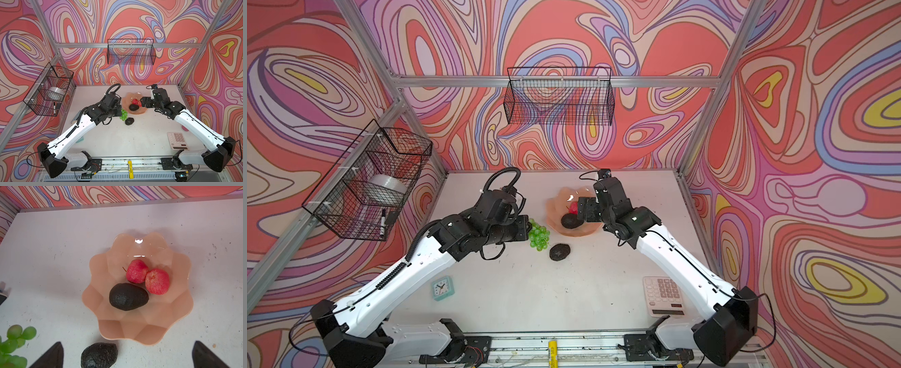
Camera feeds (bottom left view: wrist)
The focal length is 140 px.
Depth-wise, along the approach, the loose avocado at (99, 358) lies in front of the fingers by 11.9 centimetres.
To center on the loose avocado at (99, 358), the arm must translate left.
